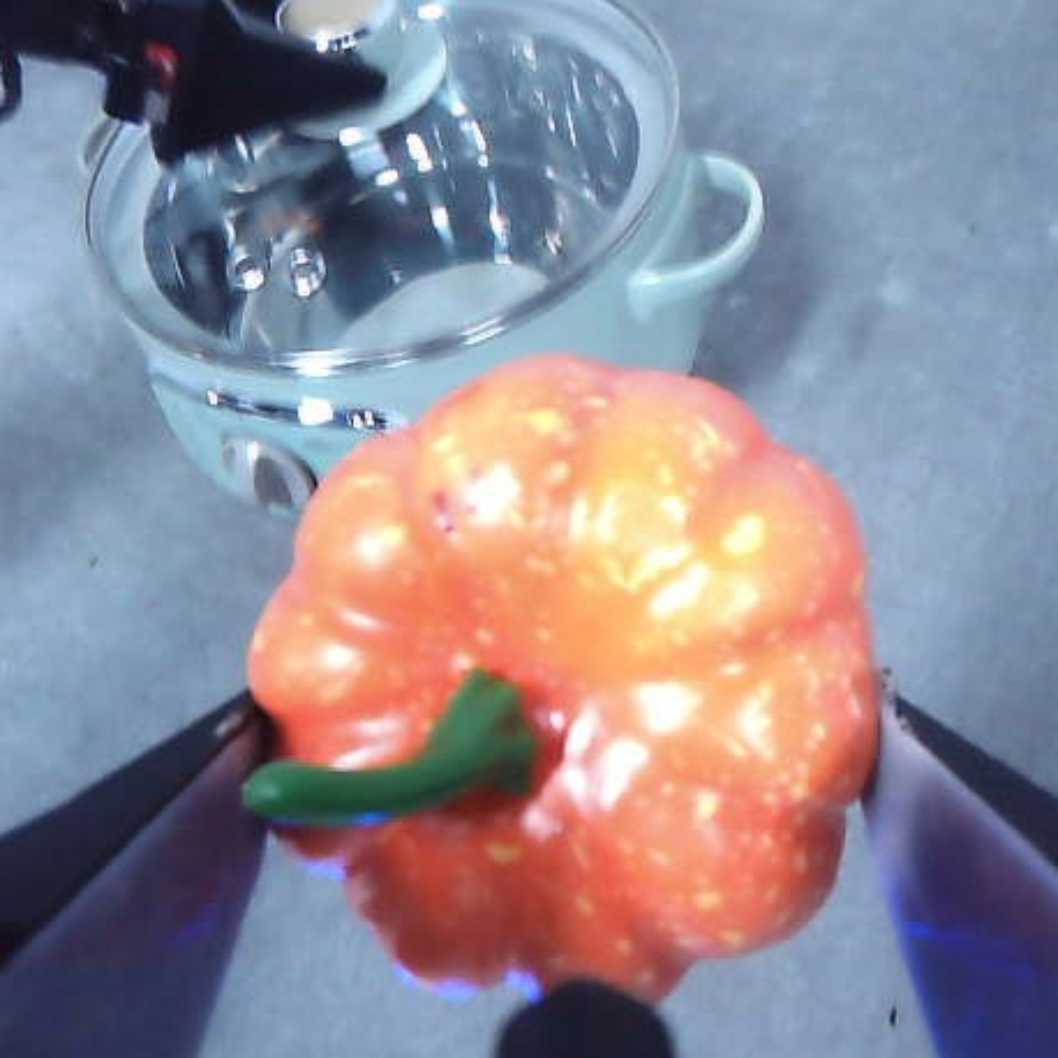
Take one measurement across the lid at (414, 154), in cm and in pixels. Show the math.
Real size ≈ 23.1 cm
Edge pixels: (175, 344), (607, 2)
Size in pixels = √((607 − 175)² + (344 − 2)²) = 551 px
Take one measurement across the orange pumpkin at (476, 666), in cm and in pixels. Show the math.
Real size ≈ 6.7 cm
Edge pixels: (251, 648), (877, 700)
Size in pixels = √((877 − 251)² + (700 − 648)²) = 628 px
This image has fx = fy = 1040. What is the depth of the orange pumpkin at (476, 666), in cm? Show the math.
Depth = focal length × real size / size in pixels = 1040 × 6.7 / 628 = 11.1 cm
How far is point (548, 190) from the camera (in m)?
0.514
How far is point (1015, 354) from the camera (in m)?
0.488
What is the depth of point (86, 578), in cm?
49.7
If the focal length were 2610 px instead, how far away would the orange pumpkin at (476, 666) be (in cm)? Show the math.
Depth = focal length × real size / size in pixels = 2610 × 6.7 / 628 = 27.8 cm
